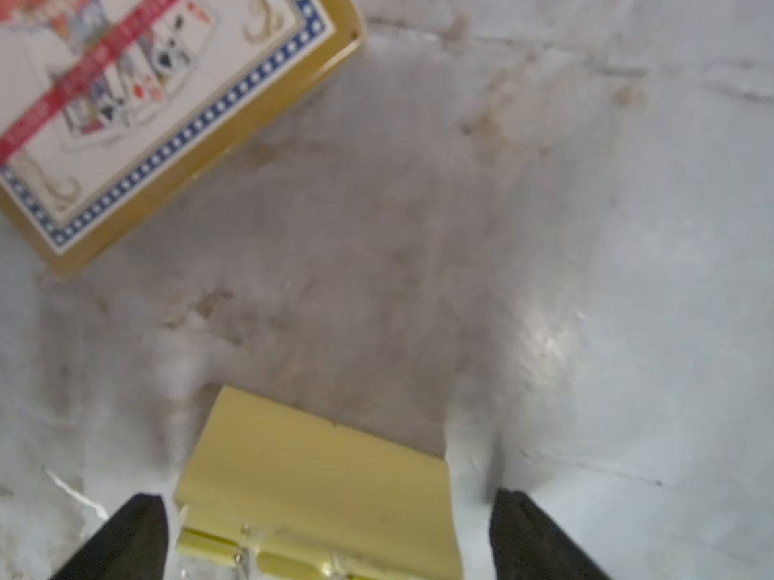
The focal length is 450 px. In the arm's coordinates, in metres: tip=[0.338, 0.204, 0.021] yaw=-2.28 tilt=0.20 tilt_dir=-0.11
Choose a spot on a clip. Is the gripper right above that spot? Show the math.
Clip: at (317, 472)
Going straight down, the gripper lands at: (337, 488)
Error right in the image ≈ -0.002 m
Error up in the image ≈ 0.016 m
Image right, in the arm's axes = (cos(yaw), sin(yaw)) = (cos(-2.28), sin(-2.28)) = (-0.651, -0.759)
Image up, in the arm's axes = (-sin(yaw), cos(yaw)) = (0.759, -0.651)
Move = error right × image right + error up × image up = -0.002 × (-0.651, -0.759) + 0.016 × (0.759, -0.651) = (0.013, -0.009) m
Target = tip + move = (0.338, 0.204) + (0.013, -0.009) = (0.351, 0.195) m
Distance to move = √(0.013² + (-0.009)²) = 0.016 m
Lined up (within 0.02 m)? 0.016 < 0.02, so yes
